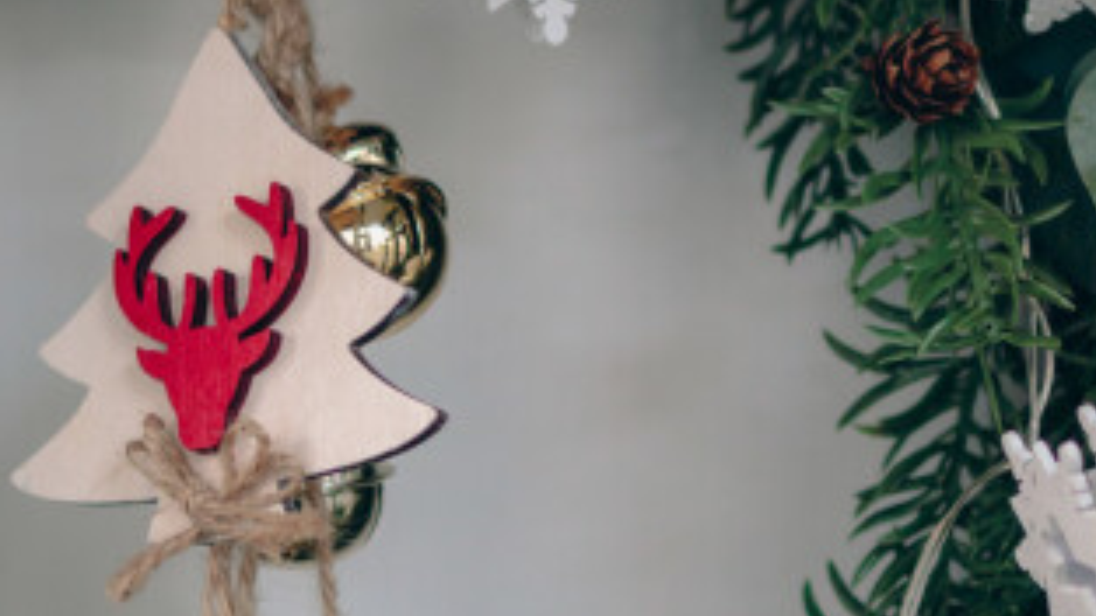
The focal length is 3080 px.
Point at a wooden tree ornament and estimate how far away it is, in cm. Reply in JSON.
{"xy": [225, 306], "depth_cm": 52.8}
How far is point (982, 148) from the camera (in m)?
0.55
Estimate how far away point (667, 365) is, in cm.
65.5
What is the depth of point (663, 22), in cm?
66.0
